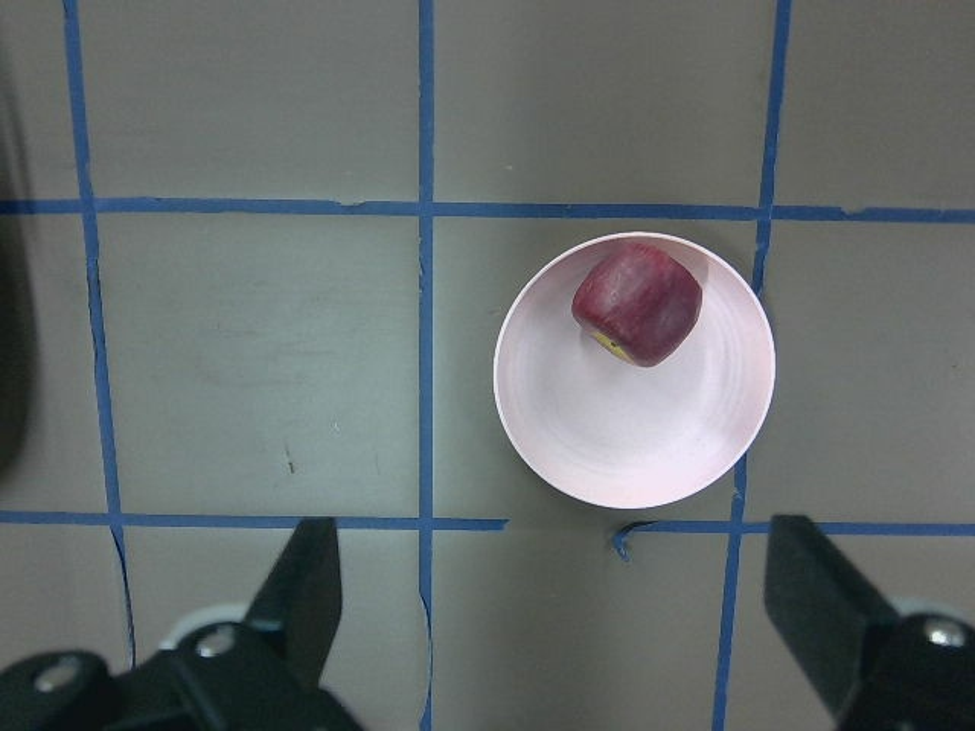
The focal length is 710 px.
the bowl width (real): 7.7 inches
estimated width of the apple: 2.8 inches
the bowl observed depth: 20.7 inches
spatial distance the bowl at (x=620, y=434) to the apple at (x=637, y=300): 5.0 inches
